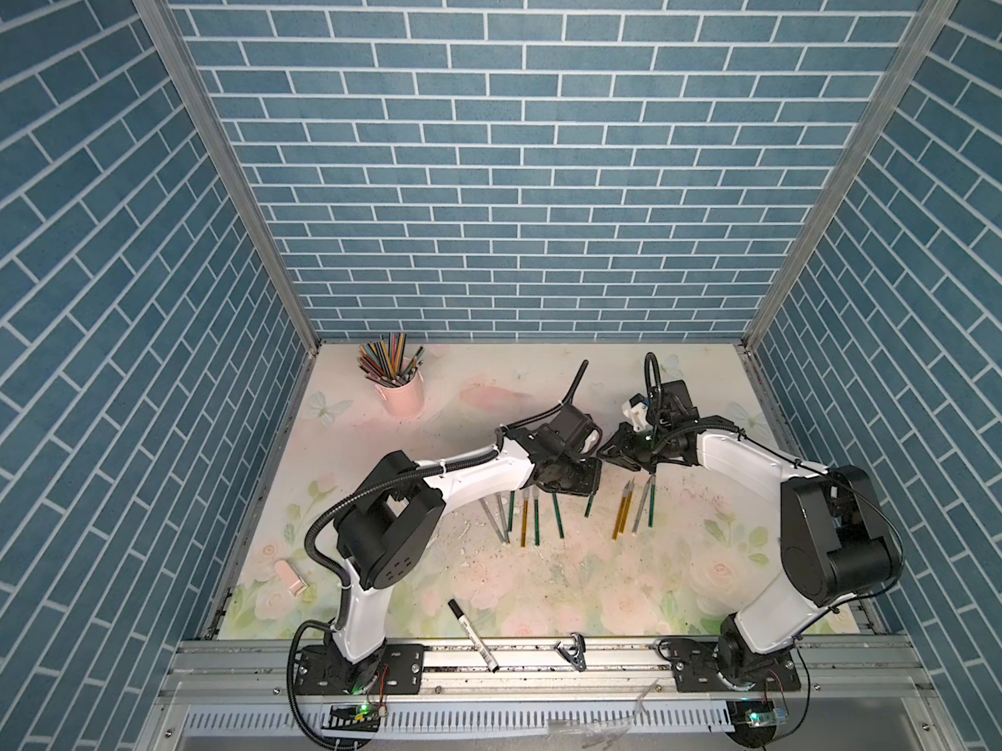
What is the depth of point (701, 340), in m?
1.281
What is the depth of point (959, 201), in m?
0.688
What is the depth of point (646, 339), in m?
1.271
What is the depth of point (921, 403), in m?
0.751
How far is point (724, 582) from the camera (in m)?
0.845
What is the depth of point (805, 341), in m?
1.059
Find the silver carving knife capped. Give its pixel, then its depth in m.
(642, 509), 0.933 m
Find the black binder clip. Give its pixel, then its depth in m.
(575, 655), 0.760 m
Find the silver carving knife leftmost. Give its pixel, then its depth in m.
(498, 516), 0.924 m
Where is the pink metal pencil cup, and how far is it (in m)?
(408, 401), 1.034 m
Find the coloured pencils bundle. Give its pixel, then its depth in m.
(382, 361), 1.003 m
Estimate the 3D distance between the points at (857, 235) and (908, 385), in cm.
31.5
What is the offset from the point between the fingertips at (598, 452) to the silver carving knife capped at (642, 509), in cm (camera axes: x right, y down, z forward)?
8.9, 11.6, 0.1
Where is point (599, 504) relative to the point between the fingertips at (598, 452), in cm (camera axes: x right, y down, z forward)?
0.4, 10.9, 1.4
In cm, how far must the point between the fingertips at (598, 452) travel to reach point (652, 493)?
14.9
